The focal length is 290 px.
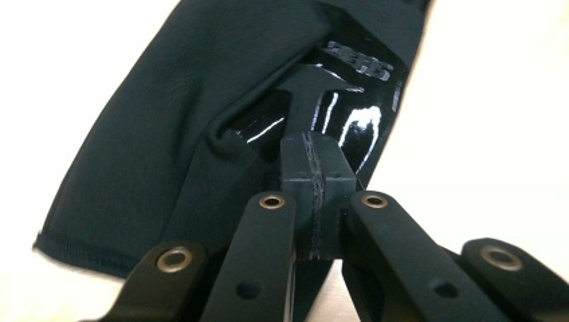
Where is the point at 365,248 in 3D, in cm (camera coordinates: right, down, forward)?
(1.9, 2.0, 6.6)

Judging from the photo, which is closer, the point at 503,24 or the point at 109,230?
the point at 109,230

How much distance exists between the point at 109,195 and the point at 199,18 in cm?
9.0

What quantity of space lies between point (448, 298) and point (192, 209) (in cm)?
10.2

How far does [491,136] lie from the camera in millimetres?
144

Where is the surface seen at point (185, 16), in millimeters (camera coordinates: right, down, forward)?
(-47, -69, 138)

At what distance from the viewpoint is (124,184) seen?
120 millimetres

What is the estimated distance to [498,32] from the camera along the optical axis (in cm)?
15.4

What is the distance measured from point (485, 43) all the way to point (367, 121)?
3.29 inches

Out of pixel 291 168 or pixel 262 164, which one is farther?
pixel 262 164

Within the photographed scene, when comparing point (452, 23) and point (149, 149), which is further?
point (452, 23)

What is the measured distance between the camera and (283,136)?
0.425 feet

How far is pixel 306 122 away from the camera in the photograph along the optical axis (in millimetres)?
132

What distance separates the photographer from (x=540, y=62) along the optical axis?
0.500 feet

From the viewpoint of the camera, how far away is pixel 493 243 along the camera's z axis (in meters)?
0.062

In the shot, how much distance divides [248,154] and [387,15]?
0.329 feet

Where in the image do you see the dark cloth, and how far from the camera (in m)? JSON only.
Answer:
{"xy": [203, 134], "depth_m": 0.130}

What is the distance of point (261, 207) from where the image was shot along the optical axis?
74 millimetres
